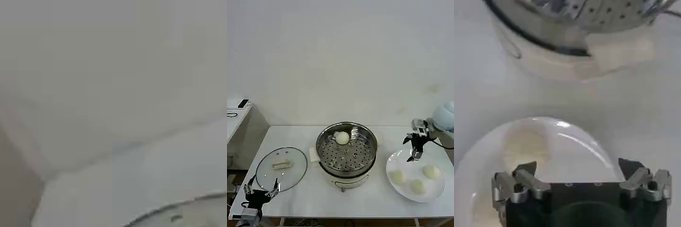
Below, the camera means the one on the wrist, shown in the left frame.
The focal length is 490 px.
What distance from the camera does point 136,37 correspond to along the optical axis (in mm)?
661

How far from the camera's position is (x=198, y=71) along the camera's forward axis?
67.5cm

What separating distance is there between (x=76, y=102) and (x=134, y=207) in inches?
7.85

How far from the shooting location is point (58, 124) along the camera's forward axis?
0.708 meters

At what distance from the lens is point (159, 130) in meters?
0.706

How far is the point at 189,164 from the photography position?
1.975ft

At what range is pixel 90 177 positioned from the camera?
684 millimetres

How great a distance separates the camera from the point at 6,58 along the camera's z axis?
2.214ft

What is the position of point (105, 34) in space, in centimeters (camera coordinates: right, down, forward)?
(-1.1, -10.6, 66.1)

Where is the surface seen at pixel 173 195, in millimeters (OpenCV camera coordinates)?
(68, 93, 552)

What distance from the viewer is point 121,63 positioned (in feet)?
2.214

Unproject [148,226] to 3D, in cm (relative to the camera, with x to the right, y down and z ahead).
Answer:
(3.5, 11.6, 49.8)

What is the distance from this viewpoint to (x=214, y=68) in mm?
673
